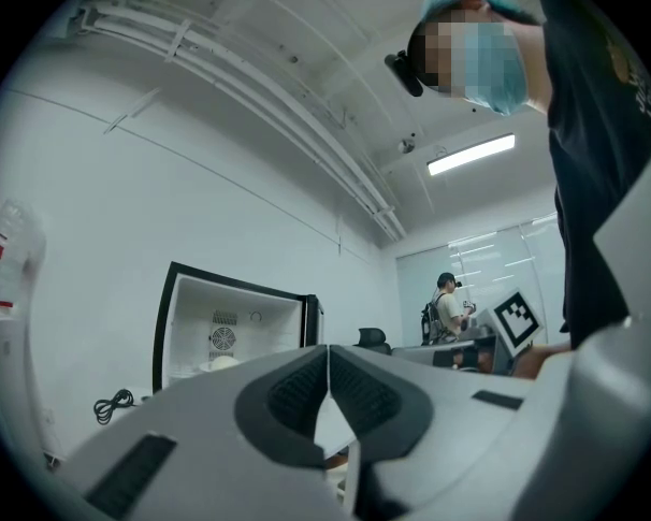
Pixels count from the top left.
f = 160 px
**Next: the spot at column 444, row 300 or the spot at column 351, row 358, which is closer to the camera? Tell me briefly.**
Looks like the spot at column 351, row 358.

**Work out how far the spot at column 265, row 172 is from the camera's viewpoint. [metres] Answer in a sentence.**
The depth is 1.45 metres.

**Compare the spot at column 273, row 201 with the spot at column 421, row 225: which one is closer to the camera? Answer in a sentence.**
The spot at column 273, row 201 is closer.

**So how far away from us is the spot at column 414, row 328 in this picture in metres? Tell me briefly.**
Looks like 2.35 metres.

